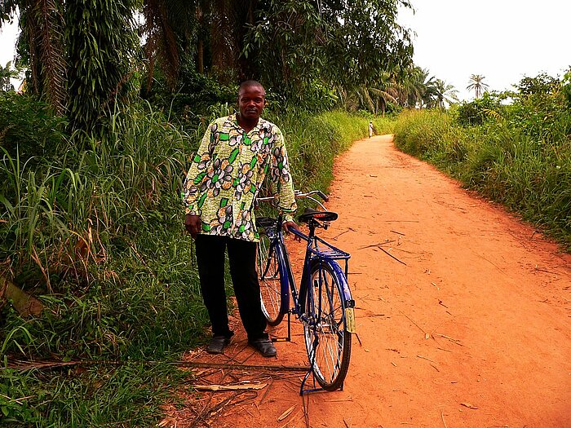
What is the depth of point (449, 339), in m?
3.589
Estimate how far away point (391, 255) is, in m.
5.551
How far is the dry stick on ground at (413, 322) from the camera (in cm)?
389.5
